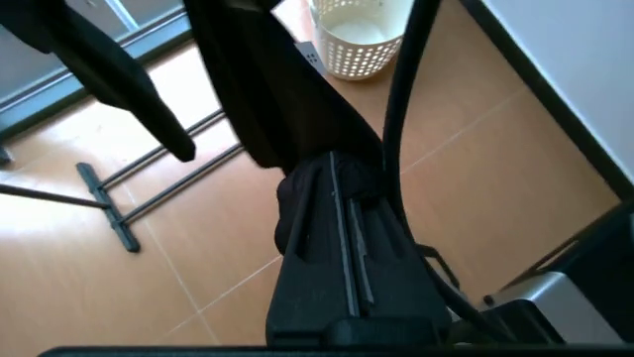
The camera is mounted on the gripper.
[request] Answer this for the image: the spot at pixel (438,37) closer to the camera than the spot at pixel (25,241)? Format: JSON
[reply] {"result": false}
[request] Tell me the distance from the viewpoint to the spot at pixel (147,27). Answer in feet. Format: JSON
[reply] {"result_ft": 4.3}
[request] Report the depth value at the spot at pixel (538,245). Answer in feet. Format: JSON
[reply] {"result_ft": 4.2}
[request] What is the depth value of the spot at pixel (150,62)? Answer in feet. Format: JSON
[reply] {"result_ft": 4.4}
[request] The spot at pixel (442,121) — depth? Answer in feet. Format: JSON
[reply] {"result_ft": 4.4}
[request] Depth to the spot at pixel (208,95), please. Answer in feet. Format: JSON
[reply] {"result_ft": 4.3}
